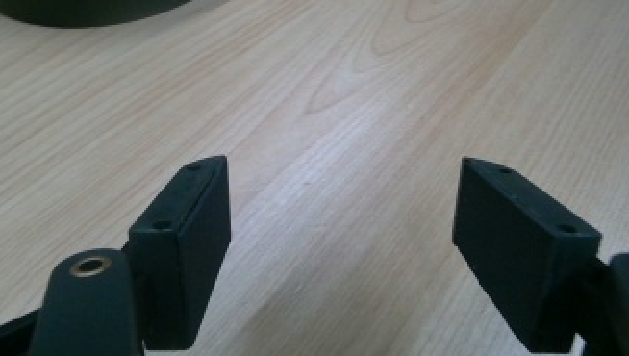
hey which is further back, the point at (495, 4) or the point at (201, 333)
point at (495, 4)
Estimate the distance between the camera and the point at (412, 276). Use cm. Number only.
12.9
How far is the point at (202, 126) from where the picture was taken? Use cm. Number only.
16.1
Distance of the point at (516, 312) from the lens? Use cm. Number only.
7.9
